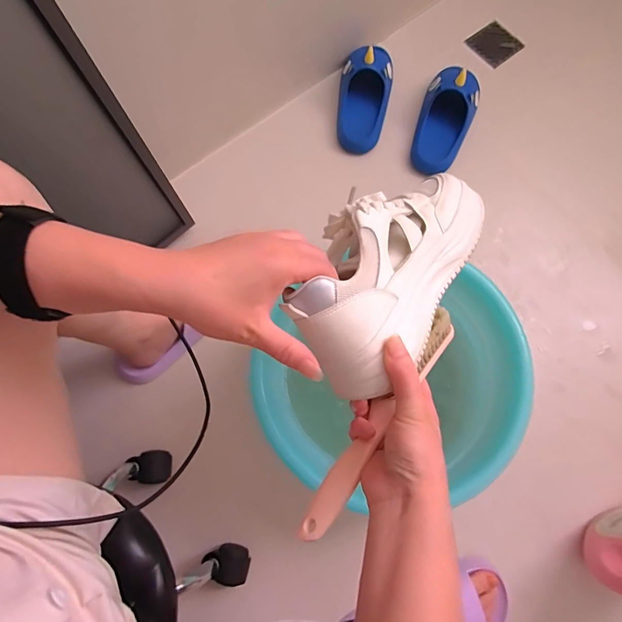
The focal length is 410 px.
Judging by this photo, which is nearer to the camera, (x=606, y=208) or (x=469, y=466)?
(x=469, y=466)

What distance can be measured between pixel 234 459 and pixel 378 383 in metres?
0.464

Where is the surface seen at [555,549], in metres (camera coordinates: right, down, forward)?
(0.386, 0.378, 0.649)

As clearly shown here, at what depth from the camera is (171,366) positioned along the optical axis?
0.722 m

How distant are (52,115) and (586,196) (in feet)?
3.006

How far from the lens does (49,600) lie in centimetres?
28.4

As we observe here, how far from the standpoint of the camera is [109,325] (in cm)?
50.9

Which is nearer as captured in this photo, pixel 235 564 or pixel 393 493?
pixel 393 493

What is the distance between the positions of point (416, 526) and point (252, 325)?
0.167 meters

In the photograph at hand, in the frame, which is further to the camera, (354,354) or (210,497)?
(210,497)

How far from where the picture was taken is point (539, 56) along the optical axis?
89.9 cm

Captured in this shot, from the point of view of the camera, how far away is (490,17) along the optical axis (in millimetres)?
916

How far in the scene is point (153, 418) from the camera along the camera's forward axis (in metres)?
0.681

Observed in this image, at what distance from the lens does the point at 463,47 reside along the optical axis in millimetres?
906

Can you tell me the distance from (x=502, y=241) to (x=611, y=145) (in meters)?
0.333

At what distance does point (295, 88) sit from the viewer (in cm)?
90.6

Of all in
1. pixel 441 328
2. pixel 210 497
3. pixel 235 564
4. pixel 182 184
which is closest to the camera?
pixel 441 328

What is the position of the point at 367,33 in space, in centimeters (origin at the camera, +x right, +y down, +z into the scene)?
(11.5, -57.1, 84.3)

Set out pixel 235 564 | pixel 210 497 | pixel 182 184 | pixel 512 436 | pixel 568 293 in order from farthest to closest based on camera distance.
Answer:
pixel 182 184
pixel 568 293
pixel 210 497
pixel 235 564
pixel 512 436

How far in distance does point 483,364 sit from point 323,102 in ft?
1.958

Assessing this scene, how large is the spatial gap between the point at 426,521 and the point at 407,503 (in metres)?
0.016

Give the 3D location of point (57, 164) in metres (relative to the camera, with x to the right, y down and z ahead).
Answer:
(-0.382, -0.222, 0.618)

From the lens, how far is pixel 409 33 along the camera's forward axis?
92.2 centimetres
